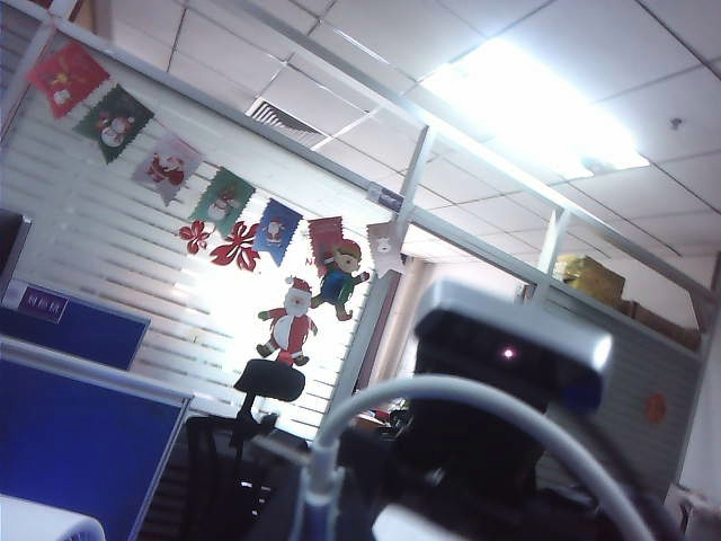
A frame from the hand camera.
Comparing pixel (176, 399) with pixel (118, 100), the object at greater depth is pixel (118, 100).
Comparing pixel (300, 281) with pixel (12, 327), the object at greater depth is pixel (300, 281).
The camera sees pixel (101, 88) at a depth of 5.9 ft.
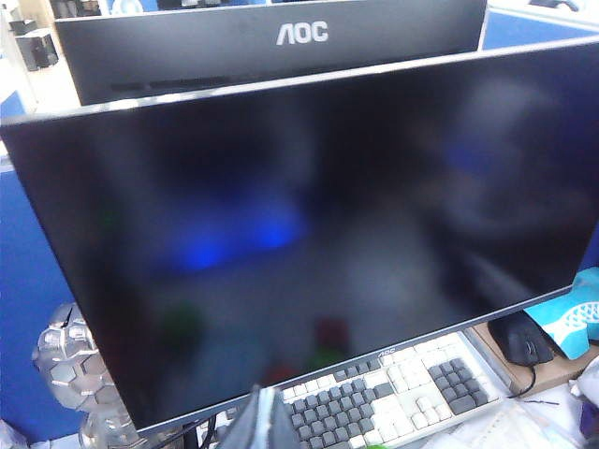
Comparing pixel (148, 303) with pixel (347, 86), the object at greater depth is pixel (148, 303).
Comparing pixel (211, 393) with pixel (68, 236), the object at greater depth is pixel (211, 393).
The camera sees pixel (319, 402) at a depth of 2.1 ft.
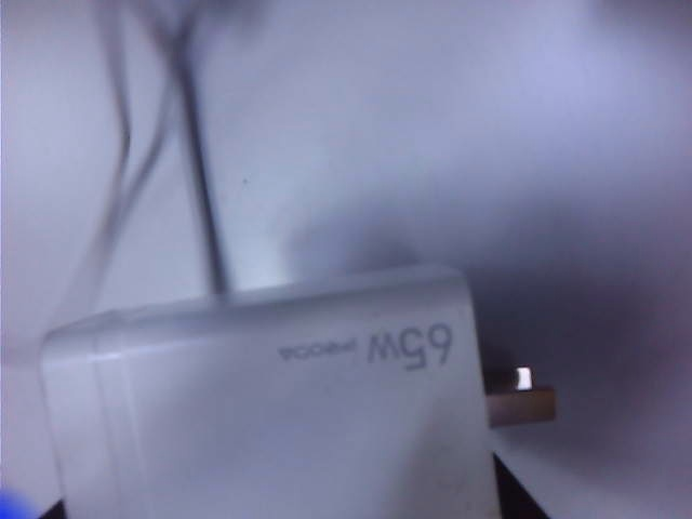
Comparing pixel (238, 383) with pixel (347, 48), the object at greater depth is pixel (347, 48).
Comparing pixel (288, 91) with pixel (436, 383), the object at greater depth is pixel (288, 91).
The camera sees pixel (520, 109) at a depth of 0.3 ft.
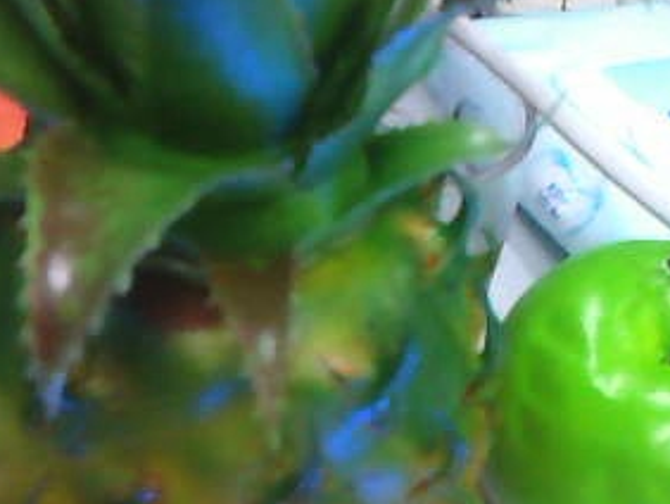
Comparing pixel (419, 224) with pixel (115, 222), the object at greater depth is pixel (419, 224).
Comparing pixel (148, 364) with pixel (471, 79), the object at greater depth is pixel (471, 79).
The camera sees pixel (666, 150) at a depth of 1.1 ft.
